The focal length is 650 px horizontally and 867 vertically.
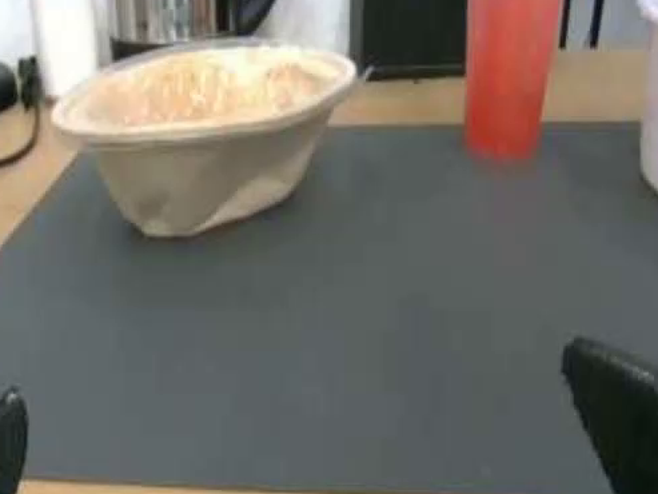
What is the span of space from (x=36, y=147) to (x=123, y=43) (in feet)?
0.55

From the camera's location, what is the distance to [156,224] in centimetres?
42.0

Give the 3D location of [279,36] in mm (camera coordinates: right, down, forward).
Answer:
(-66, -199, 859)

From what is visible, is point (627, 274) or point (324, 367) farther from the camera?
point (627, 274)

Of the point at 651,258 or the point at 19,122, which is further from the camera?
the point at 19,122

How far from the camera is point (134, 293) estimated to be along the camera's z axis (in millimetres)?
372

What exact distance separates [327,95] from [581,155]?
23.8cm

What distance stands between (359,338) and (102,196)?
25.1 centimetres

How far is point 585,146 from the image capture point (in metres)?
0.57

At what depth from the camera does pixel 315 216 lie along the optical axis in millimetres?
457

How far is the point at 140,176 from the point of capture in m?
0.39

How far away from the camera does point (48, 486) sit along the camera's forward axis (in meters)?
0.25

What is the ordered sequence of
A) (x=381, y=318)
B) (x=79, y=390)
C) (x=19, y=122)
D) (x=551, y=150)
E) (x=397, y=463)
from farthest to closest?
1. (x=19, y=122)
2. (x=551, y=150)
3. (x=381, y=318)
4. (x=79, y=390)
5. (x=397, y=463)

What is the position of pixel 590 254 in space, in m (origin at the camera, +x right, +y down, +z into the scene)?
(0.153, 0.005, 0.415)

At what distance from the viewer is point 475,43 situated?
526mm

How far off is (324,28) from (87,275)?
1.755 feet

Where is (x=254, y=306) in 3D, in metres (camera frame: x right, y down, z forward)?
(-0.042, 0.025, 0.362)

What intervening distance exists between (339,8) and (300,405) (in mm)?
621

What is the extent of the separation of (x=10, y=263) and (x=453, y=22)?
0.51 meters

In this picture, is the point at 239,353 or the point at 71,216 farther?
the point at 71,216

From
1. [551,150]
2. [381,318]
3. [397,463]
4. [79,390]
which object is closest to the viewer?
[397,463]

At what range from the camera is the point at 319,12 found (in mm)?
853

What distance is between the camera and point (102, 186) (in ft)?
1.66
